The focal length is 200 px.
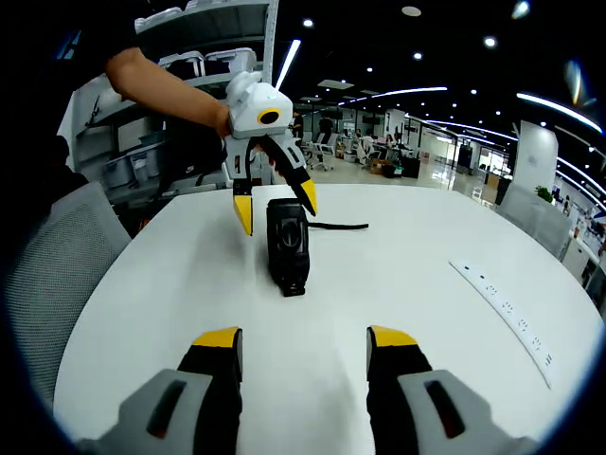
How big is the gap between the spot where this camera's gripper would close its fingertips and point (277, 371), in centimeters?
5.7

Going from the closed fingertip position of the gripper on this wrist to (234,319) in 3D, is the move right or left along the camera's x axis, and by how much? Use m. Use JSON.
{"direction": "left", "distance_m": 0.076}

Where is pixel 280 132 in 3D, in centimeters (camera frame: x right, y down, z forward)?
(-3.4, -13.6, 24.3)

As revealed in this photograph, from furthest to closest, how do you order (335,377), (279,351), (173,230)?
(173,230) > (279,351) > (335,377)

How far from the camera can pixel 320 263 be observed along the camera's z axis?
266 millimetres

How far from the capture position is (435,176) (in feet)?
14.521

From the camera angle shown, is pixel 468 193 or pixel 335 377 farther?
pixel 468 193

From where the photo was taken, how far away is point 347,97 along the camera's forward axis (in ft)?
16.979

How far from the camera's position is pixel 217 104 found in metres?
0.236

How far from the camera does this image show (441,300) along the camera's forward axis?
0.654 ft

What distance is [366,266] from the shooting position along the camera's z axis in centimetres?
26.0

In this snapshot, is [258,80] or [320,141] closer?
[258,80]

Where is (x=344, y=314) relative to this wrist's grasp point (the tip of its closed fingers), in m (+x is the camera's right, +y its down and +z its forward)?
(0.034, 0.020, 0.066)

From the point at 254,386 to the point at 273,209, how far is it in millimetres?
174

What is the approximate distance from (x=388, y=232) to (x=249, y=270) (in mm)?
252

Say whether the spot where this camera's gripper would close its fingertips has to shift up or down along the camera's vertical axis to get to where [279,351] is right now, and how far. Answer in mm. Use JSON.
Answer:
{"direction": "down", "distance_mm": 40}

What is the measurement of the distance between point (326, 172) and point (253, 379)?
431.7 centimetres

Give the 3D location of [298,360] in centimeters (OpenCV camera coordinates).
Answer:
(-0.7, 10.7, 14.5)

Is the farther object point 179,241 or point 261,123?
point 179,241

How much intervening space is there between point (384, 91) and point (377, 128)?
4.203 ft

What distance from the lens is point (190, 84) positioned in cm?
67.1

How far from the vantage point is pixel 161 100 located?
18.9cm

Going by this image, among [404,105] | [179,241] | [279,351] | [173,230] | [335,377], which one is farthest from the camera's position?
[404,105]

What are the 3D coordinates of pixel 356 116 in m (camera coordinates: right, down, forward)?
(1.554, -3.661, 5.342)

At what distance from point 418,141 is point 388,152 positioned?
1637mm

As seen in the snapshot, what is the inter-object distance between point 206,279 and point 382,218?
1.138ft

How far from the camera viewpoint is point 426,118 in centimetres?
493.1
